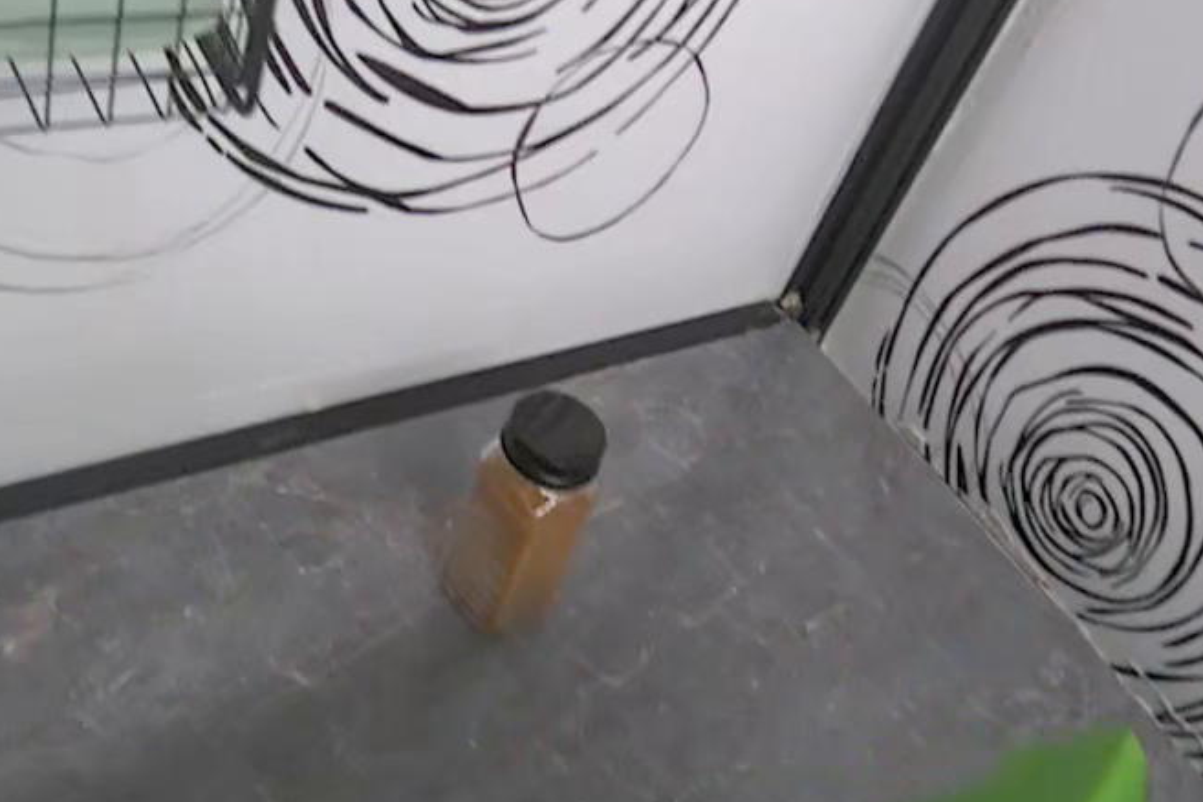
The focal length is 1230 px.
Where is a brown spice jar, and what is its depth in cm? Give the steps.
Location: (517, 533)
Opposite edges: (478, 627), (570, 398)
Apparent span = sqrt((570 - 478)^2 + (627 - 398)^2) = 247 px
True span ≈ 11.1 cm
Distance = focal length * true span / apparent span = 1230 * 11.1 / 247 = 55.3 cm
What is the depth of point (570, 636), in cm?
57.5
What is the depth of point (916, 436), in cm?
80.2
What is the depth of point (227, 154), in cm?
52.6
